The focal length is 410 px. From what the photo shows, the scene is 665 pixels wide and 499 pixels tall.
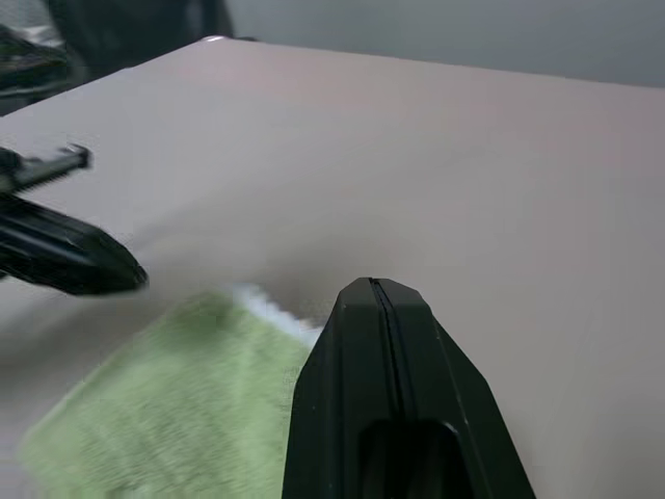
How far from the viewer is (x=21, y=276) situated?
6.95 inches

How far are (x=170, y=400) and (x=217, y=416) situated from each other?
0.03 metres

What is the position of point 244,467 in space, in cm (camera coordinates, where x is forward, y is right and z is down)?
(15.9, -3.2, 8.4)

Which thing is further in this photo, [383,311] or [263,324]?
[263,324]

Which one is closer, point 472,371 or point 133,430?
point 472,371

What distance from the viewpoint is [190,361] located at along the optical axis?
20.5 centimetres

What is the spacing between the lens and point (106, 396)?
0.20 meters

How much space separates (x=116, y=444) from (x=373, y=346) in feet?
0.54

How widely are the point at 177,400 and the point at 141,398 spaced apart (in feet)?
0.06

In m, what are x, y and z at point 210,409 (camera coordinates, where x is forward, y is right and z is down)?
(0.182, -0.052, 0.071)

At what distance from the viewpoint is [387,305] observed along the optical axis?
7.4 centimetres

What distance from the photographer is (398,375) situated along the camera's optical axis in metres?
0.06

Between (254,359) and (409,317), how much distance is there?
14.2 cm

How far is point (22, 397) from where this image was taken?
0.22m

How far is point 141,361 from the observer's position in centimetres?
21.0

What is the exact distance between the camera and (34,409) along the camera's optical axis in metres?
0.21

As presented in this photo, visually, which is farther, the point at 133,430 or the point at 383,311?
the point at 133,430

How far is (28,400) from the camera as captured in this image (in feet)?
0.70

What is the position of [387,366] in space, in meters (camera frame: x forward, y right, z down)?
(0.064, 0.009, 0.018)

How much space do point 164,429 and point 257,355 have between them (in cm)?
5.1
